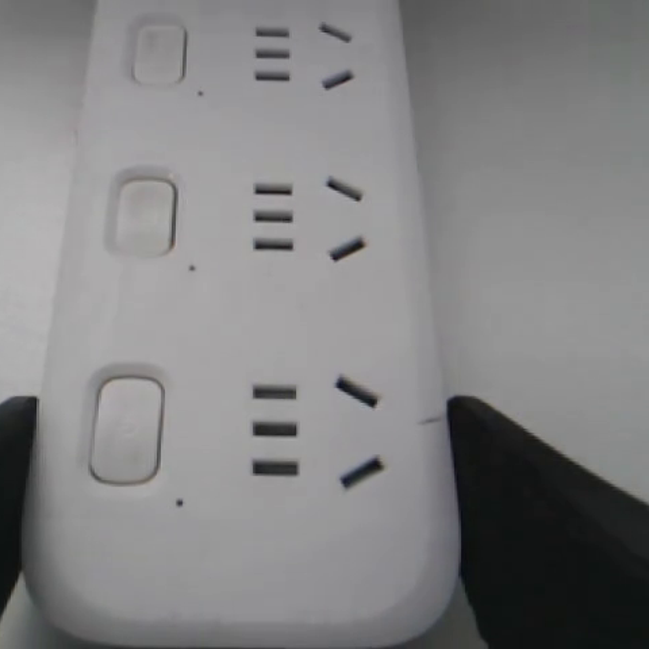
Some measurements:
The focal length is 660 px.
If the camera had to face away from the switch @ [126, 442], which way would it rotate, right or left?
right
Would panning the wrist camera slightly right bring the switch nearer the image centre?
no
